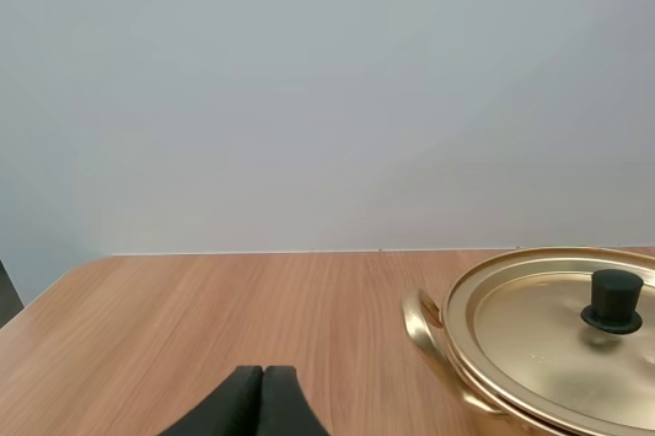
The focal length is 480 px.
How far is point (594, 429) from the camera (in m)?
0.194
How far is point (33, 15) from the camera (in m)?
0.430
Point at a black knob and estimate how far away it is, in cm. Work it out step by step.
Position in the image: (612, 313)
Endpoints: (611, 332), (613, 269)
Span in the image = sqrt((613 - 611)^2 + (332 - 269)^2) = 63 px
Real span: about 3.2 cm
Distance from the camera = focal length * real span / span in the image = 480 * 3.2 / 63 = 24.4 cm
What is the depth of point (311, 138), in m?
0.457
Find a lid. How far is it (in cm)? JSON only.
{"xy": [599, 360], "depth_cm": 22.5}
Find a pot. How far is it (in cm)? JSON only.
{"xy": [576, 383], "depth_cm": 21.7}
